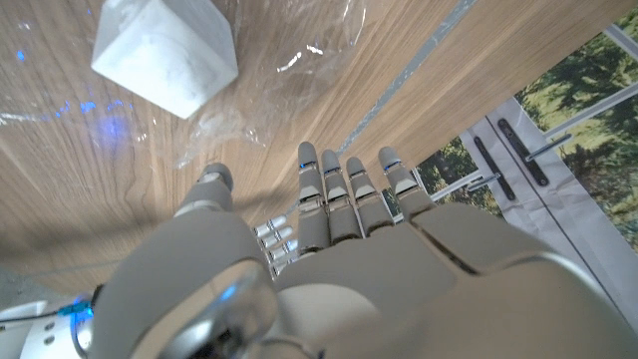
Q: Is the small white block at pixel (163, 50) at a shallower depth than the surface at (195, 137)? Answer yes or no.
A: yes
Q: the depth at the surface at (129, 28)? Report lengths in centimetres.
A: 10.7
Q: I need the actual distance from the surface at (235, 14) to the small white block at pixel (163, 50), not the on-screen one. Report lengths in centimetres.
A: 6.8
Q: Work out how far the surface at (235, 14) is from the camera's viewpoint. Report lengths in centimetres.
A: 16.1
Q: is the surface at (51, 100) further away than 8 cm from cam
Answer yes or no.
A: yes
